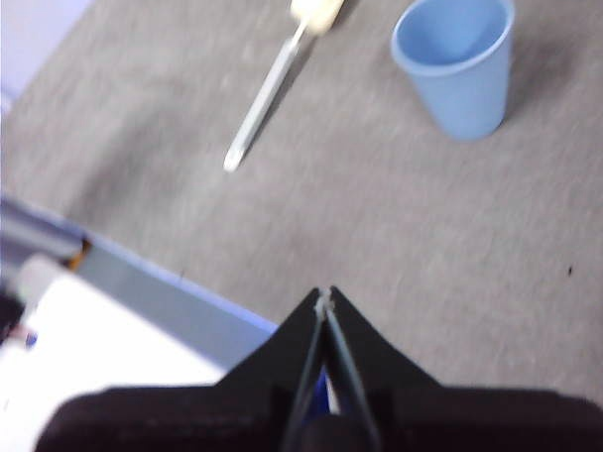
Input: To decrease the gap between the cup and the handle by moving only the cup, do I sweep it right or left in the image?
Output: Left
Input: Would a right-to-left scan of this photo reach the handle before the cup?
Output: No
